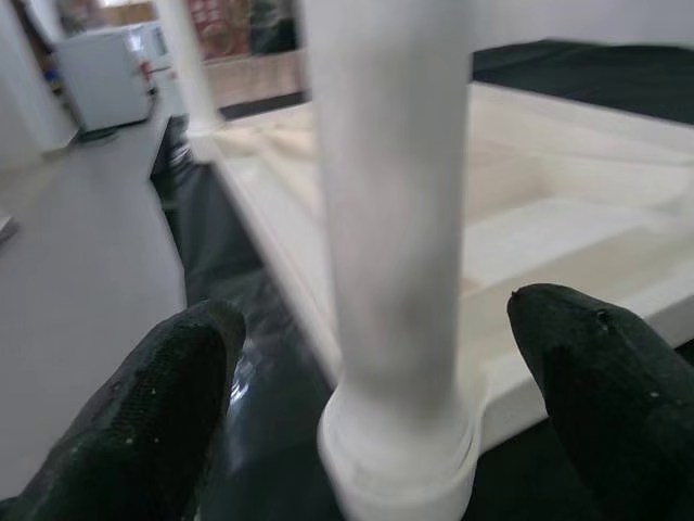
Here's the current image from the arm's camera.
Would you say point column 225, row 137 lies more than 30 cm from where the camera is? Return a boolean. True
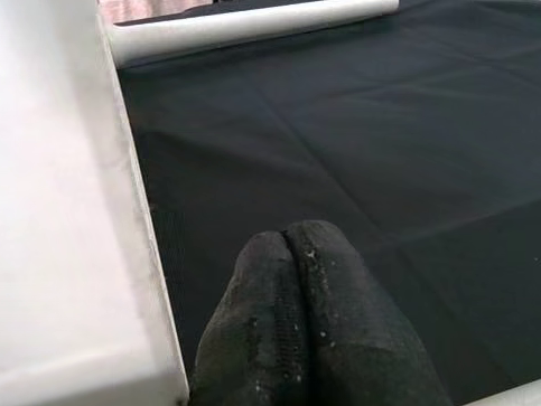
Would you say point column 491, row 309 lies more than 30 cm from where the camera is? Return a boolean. False
